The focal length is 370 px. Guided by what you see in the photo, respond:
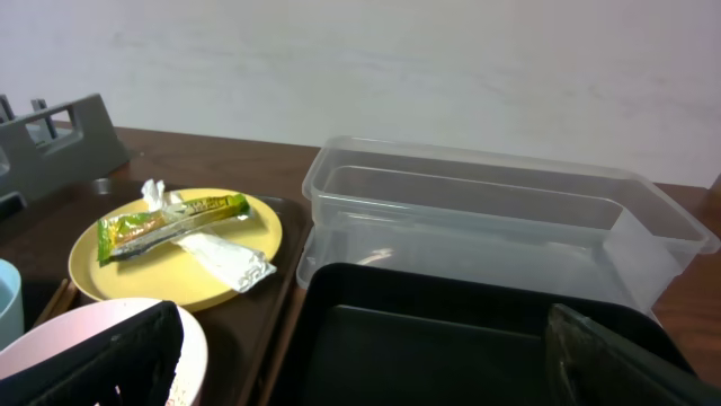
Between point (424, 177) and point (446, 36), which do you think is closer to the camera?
point (424, 177)

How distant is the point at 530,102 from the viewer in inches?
22.25

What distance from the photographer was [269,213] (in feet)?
1.315

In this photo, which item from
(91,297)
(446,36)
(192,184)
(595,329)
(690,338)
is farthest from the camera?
(446,36)

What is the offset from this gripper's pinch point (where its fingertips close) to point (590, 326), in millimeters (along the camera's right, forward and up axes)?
(51, -16, 8)

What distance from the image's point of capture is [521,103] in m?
0.567

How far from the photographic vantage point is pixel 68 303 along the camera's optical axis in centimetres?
29.3

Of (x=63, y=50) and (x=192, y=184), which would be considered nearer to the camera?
(x=192, y=184)

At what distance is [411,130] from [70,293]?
486 millimetres

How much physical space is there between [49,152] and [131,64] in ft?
0.774

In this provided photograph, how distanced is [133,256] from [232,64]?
359 mm

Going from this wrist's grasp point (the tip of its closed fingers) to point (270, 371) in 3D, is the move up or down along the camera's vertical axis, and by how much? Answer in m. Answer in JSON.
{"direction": "down", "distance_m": 0.088}

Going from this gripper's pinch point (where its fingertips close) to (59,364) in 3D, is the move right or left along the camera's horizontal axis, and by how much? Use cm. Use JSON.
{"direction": "left", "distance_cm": 5.1}

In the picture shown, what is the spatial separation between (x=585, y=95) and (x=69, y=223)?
703mm

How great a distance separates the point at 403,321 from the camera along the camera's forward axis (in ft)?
1.026

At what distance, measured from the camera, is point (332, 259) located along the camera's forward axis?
329 millimetres

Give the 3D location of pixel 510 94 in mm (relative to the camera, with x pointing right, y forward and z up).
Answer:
(237, 561, 165)

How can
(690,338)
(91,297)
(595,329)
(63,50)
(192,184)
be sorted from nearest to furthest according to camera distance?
(595,329) → (91,297) → (690,338) → (192,184) → (63,50)

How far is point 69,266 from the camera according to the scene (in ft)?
0.993

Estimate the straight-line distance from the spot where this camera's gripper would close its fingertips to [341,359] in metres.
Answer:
0.203

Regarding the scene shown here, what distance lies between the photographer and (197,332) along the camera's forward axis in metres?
0.234

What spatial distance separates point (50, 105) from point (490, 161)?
716 millimetres

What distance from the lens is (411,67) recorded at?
21.74 inches

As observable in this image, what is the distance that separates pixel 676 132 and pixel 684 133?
0.041 ft

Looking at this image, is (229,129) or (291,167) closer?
(291,167)

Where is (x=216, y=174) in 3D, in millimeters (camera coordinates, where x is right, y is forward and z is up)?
(-198, 516, 38)

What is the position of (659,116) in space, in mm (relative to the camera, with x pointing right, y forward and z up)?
(470, 561, 131)
